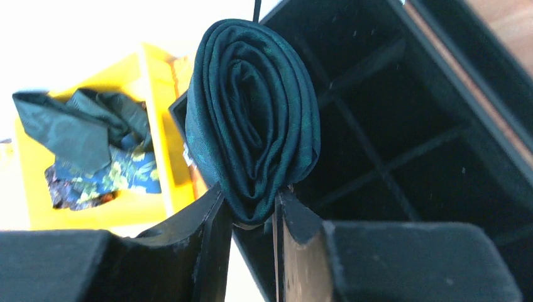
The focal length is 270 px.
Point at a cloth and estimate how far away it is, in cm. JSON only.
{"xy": [252, 124], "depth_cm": 13.1}
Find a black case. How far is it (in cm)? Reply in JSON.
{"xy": [422, 162], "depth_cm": 26.0}
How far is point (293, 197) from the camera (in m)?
0.110
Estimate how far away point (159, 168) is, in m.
0.336
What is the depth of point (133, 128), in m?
0.415
